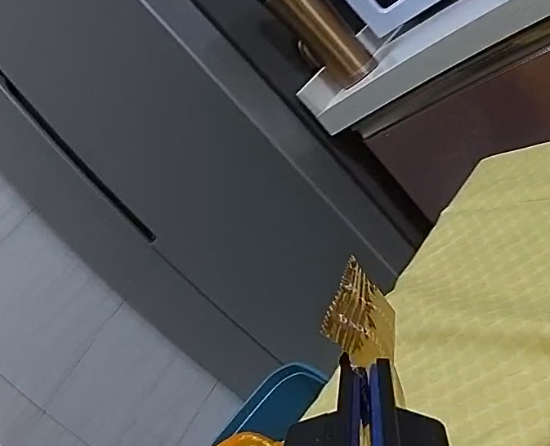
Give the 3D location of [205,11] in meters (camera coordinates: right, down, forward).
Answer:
(-0.113, -0.316, 0.707)

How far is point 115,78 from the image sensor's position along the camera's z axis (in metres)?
0.785

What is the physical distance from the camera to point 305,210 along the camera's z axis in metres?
0.773

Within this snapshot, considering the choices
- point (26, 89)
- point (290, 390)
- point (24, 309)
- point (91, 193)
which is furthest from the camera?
point (24, 309)

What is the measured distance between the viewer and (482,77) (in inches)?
22.58

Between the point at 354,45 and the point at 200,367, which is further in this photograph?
the point at 200,367

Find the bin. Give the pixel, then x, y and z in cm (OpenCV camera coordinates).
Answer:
(272, 397), at (-0.6, 19.5, 54.3)

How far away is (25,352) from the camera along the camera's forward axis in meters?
1.262

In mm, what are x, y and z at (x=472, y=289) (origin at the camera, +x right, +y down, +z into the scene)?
(128, 43, 308)

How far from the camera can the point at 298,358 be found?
44.85 inches

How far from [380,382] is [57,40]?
34.62 inches

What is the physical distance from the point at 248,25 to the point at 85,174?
525 millimetres

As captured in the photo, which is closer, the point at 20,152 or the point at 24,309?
the point at 20,152

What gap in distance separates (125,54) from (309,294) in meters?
0.534

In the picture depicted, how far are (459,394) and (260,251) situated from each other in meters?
0.677

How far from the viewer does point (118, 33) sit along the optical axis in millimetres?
710

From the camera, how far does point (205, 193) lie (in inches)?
34.41

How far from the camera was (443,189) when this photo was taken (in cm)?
72.8
